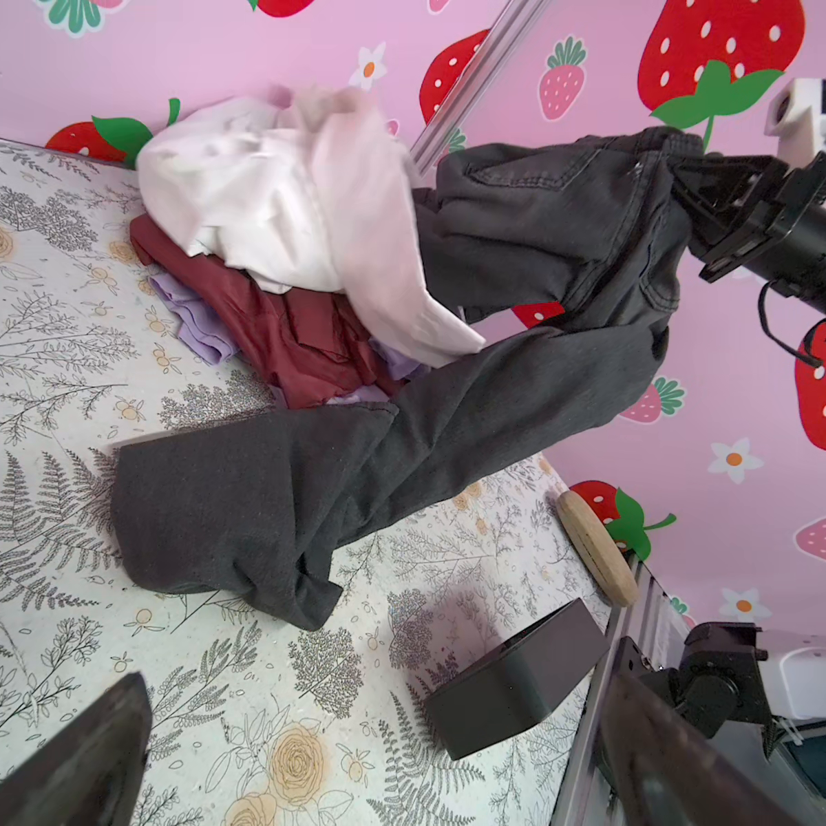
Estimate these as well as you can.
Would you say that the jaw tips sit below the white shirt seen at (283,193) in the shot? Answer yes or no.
Yes.

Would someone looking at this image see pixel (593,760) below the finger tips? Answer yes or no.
Yes.

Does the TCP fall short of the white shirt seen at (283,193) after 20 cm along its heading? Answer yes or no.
Yes.

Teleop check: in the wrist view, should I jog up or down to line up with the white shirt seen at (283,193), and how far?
Up 8.0 cm.

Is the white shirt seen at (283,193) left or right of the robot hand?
Left.

